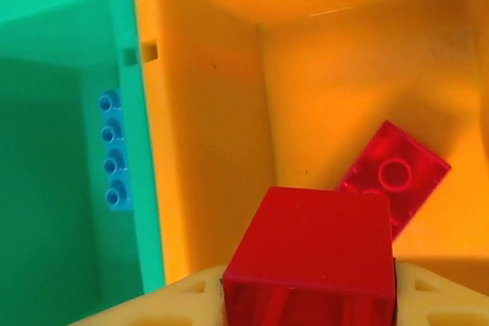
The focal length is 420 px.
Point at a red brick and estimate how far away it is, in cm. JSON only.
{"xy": [310, 238], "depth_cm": 8.8}
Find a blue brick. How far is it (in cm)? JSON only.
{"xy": [114, 150], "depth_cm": 21.3}
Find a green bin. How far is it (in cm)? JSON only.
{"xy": [43, 85], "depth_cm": 22.6}
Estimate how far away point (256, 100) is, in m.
0.195
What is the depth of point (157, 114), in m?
0.137
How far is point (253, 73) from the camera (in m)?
0.196
